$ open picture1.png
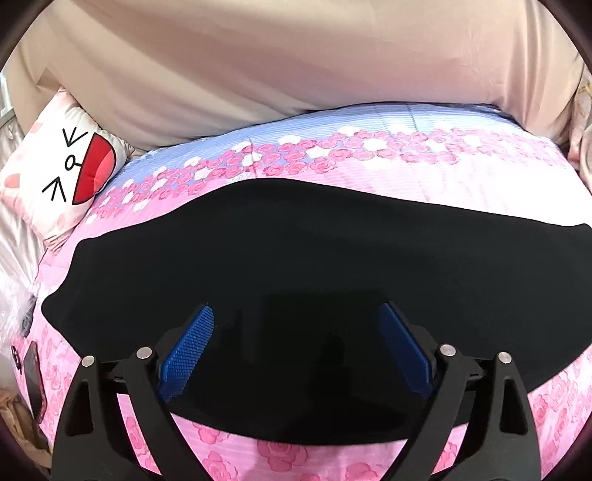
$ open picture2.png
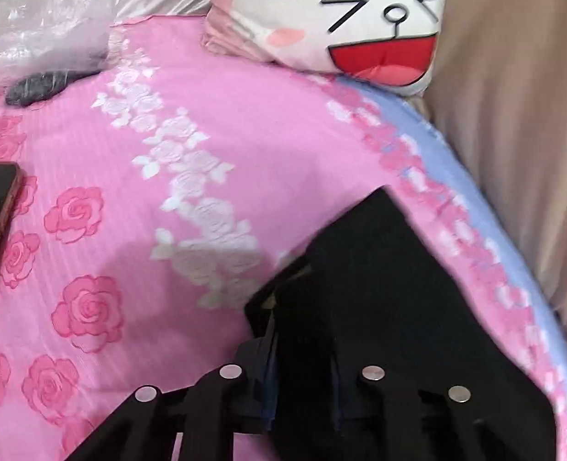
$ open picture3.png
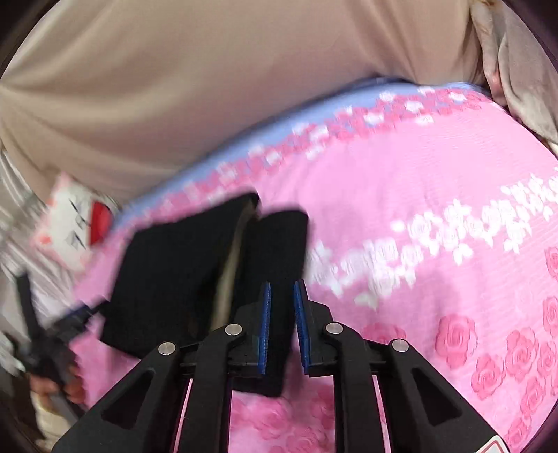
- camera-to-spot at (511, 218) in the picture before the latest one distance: 0.358 m
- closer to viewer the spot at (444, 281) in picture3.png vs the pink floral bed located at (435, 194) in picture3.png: The spot at (444, 281) in picture3.png
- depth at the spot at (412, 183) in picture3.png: 0.199 m
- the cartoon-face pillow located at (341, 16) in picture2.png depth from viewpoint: 0.266 m
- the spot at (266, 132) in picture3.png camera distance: 0.446 m
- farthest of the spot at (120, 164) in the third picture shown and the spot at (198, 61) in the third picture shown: The spot at (120, 164) in the third picture shown
